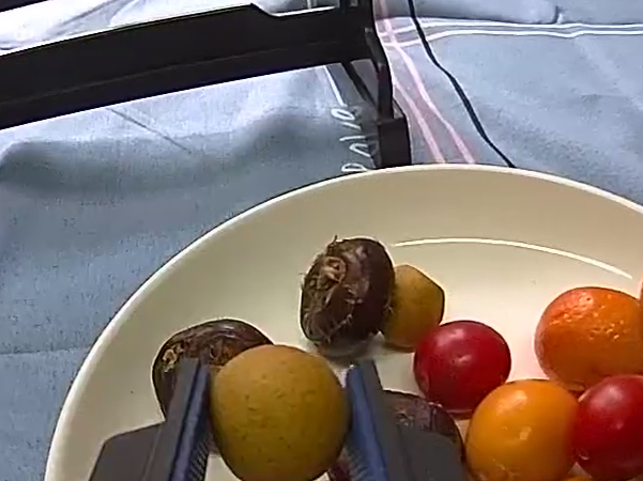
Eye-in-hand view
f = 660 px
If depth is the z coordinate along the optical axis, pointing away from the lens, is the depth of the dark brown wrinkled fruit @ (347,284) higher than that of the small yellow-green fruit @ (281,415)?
yes

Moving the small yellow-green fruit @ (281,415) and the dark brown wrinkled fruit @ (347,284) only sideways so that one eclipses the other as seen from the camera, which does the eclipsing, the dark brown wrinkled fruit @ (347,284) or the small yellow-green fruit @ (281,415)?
the small yellow-green fruit

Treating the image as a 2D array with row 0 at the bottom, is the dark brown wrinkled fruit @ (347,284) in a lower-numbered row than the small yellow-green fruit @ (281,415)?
no

